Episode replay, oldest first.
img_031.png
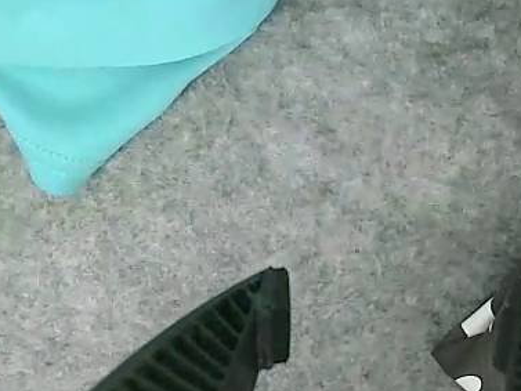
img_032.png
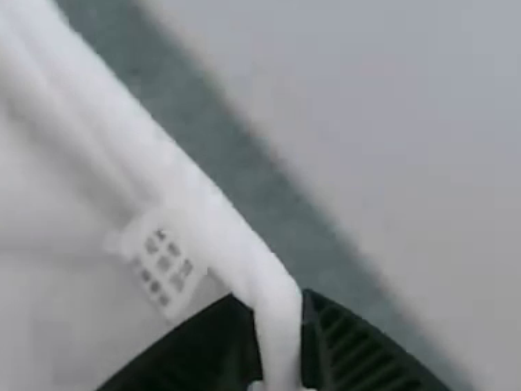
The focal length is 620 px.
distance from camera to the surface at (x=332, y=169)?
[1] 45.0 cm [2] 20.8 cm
1
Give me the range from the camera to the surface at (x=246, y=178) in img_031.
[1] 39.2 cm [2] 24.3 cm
2
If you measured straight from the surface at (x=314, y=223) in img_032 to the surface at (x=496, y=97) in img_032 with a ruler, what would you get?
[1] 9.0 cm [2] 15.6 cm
2
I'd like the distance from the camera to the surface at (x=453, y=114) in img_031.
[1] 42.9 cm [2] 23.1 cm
2
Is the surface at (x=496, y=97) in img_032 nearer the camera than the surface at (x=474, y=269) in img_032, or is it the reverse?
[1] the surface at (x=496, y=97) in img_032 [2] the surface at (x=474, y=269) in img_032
1
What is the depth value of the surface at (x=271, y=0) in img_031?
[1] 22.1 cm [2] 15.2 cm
1
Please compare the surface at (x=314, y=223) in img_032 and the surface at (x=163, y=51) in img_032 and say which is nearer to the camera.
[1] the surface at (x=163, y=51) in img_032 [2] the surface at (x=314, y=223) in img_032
1
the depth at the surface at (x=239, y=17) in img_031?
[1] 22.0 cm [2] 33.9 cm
1
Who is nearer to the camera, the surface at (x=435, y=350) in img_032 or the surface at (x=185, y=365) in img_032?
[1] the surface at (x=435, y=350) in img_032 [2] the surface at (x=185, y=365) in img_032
2
